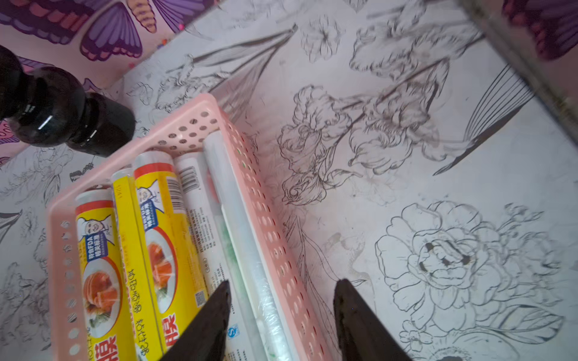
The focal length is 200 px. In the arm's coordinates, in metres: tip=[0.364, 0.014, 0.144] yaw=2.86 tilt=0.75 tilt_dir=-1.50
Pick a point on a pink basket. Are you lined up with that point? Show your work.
Pink basket: at (177, 136)
Going straight down, the gripper lands at: (323, 256)
Gap right in the picture ≈ -0.150 m
Gap up in the picture ≈ 0.122 m
Picture right, in the arm's axes = (cos(yaw), sin(yaw)) = (cos(2.86), sin(2.86)) = (-0.961, 0.278)
Picture up, in the arm's axes = (-sin(yaw), cos(yaw)) = (-0.278, -0.961)
Move = gap right × picture right + gap up × picture up = -0.150 × (-0.961, 0.278) + 0.122 × (-0.278, -0.961) = (0.110, -0.159) m
Goal = tip + move = (0.364, 0.014) + (0.110, -0.159) = (0.474, -0.145) m
Distance to move = √(0.110² + (-0.159)²) = 0.193 m
Lined up (within 0.02 m)? 0.193 ≥ 0.02, so no
